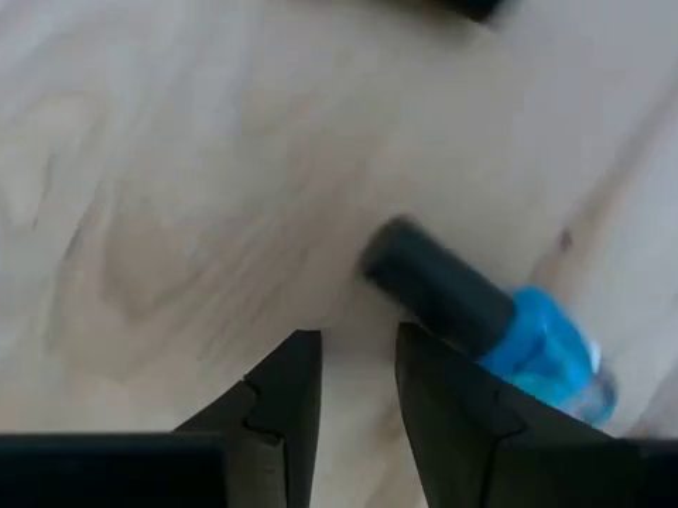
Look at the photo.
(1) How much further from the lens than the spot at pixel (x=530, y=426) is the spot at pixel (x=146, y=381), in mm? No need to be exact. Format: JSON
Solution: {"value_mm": 44}
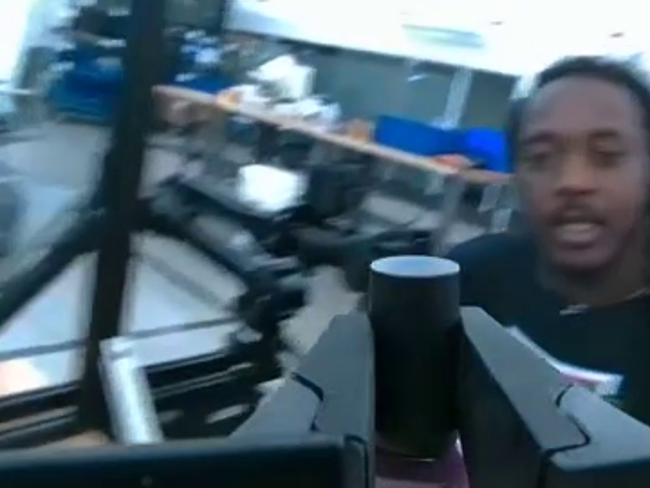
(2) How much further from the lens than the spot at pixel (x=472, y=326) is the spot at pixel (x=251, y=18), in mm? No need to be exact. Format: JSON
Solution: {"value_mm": 4678}
